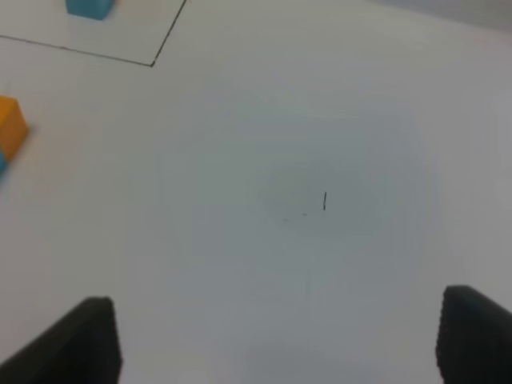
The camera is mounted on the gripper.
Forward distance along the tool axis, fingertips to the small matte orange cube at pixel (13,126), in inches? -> Estimated 12.7 in.
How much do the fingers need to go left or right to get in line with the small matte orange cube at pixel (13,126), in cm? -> For the small matte orange cube at pixel (13,126): 21.7 cm to the left.
